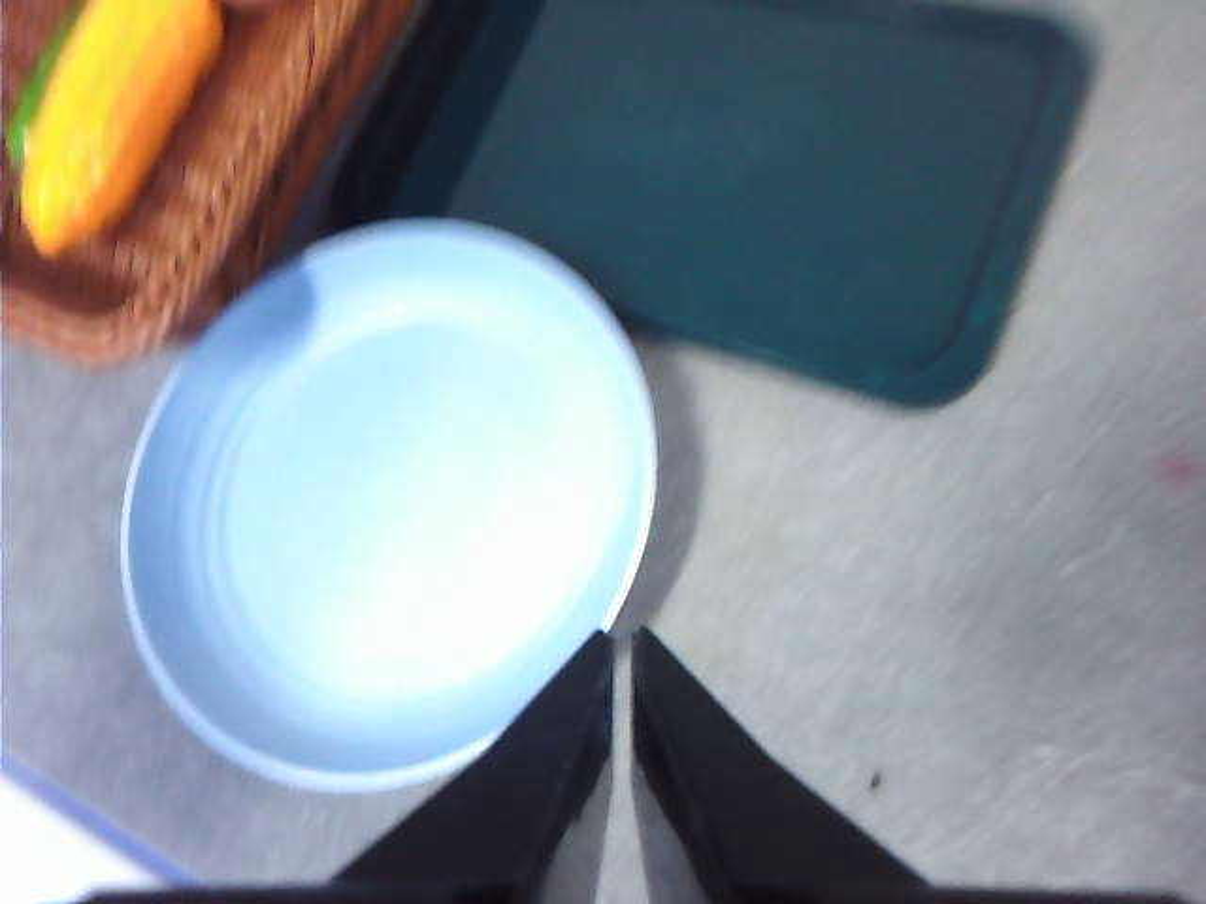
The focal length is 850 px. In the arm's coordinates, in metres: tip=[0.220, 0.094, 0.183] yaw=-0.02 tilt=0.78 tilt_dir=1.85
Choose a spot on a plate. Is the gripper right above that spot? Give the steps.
Plate: at (387, 513)
Where the gripper would land: (758, 719)
Gap right in the picture ≈ -0.136 m
Gap up in the picture ≈ 0.074 m
Picture right, in the arm's axes = (cos(yaw), sin(yaw)) = (cos(-0.02), sin(-0.02)) = (1.000, -0.020)
Picture up, in the arm's axes = (-sin(yaw), cos(yaw)) = (0.020, 1.000)
Move = gap right × picture right + gap up × picture up = -0.136 × (1.000, -0.020) + 0.074 × (0.020, 1.000) = (-0.135, 0.077) m
New position = tip + move = (0.220, 0.094) + (-0.135, 0.077) = (0.085, 0.171) m
Length of the move = √((-0.135)² + 0.077²) = 0.155 m
Lined up (within 0.02 m)? 0.155 ≥ 0.02, so no
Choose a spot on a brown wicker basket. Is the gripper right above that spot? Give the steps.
Brown wicker basket: at (253, 140)
Where the gripper would land: (758, 719)
Gap right in the picture ≈ -0.158 m
Gap up in the picture ≈ 0.192 m
Picture right, in the arm's axes = (cos(yaw), sin(yaw)) = (cos(-0.02), sin(-0.02)) = (1.000, -0.020)
Picture up, in the arm's axes = (-sin(yaw), cos(yaw)) = (0.020, 1.000)
Move = gap right × picture right + gap up × picture up = -0.158 × (1.000, -0.020) + 0.192 × (0.020, 1.000) = (-0.154, 0.195) m
New position = tip + move = (0.220, 0.094) + (-0.154, 0.195) = (0.066, 0.289) m
Length of the move = √((-0.154)² + 0.195²) = 0.248 m
Lined up (within 0.02 m)? 0.248 ≥ 0.02, so no
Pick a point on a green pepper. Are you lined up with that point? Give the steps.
Green pepper: at (31, 95)
Where the gripper would land: (758, 719)
Gap right in the picture ≈ -0.297 m
Gap up in the picture ≈ 0.259 m
Picture right, in the arm's axes = (cos(yaw), sin(yaw)) = (cos(-0.02), sin(-0.02)) = (1.000, -0.020)
Picture up, in the arm's axes = (-sin(yaw), cos(yaw)) = (0.020, 1.000)
Move = gap right × picture right + gap up × picture up = -0.297 × (1.000, -0.020) + 0.259 × (0.020, 1.000) = (-0.292, 0.265) m
New position = tip + move = (0.220, 0.094) + (-0.292, 0.265) = (-0.072, 0.359) m
Length of the move = √((-0.292)² + 0.265²) = 0.394 m
Lined up (within 0.02 m)? 0.394 ≥ 0.02, so no
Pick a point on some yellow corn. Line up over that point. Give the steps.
Yellow corn: at (136, 57)
Where the gripper would land: (758, 719)
Gap right in the picture ≈ -0.241 m
Gap up in the picture ≈ 0.265 m
Picture right, in the arm's axes = (cos(yaw), sin(yaw)) = (cos(-0.02), sin(-0.02)) = (1.000, -0.020)
Picture up, in the arm's axes = (-sin(yaw), cos(yaw)) = (0.020, 1.000)
Move = gap right × picture right + gap up × picture up = -0.241 × (1.000, -0.020) + 0.265 × (0.020, 1.000) = (-0.236, 0.270) m
New position = tip + move = (0.220, 0.094) + (-0.236, 0.270) = (-0.016, 0.364) m
Length of the move = √((-0.236)² + 0.270²) = 0.359 m
Already lined up (within 0.02 m)? 0.359 ≥ 0.02, so no
